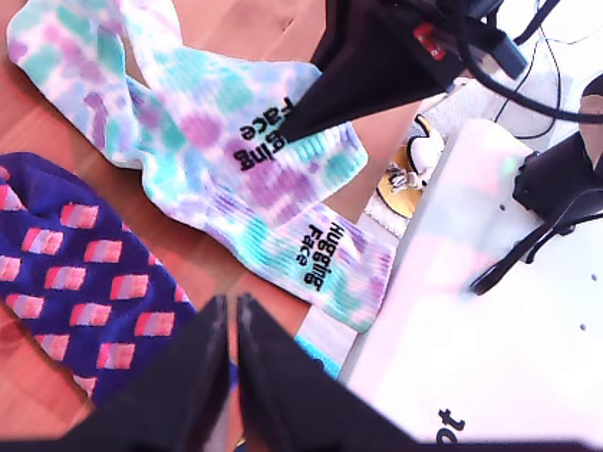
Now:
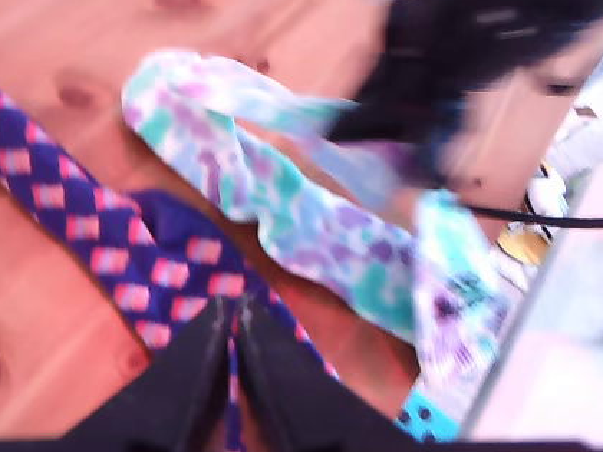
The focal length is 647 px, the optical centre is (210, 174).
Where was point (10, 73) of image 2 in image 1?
out of view
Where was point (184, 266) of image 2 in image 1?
[59, 233]
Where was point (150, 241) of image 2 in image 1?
[20, 208]
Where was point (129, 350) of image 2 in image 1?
[0, 325]
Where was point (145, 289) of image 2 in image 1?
[16, 259]
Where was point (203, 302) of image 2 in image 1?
[79, 269]
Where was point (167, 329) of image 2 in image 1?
[41, 300]
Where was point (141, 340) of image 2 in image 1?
[13, 314]
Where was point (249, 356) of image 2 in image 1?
on the gripper
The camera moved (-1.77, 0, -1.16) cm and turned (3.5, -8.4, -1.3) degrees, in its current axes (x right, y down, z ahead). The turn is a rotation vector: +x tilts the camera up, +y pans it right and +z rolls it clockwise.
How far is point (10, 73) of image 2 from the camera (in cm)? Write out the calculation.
Match in image 1: out of view, so can't triangulate
Depth by eye ≈ 44.8 cm
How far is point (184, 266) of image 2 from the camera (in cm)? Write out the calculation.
Match in image 1: (59, 233)
Lens distortion: small
With the camera's turn undone = (59, 233) rotated by (-3.5, 8.4, 1.3) degrees = (154, 269)
Shift in x = 154 - 184 = -30 px
Pixels from centre = 154 - 210 = -56 px
Depth = (focal length × move right - pixels from centre × move ahead) / shift = (647 × (-1.77) - (-56) × (-1.16)) / (-30) = (-1145.19 - 64.96) / (-30) = -1210.15 / (-30) = 40.3 cm
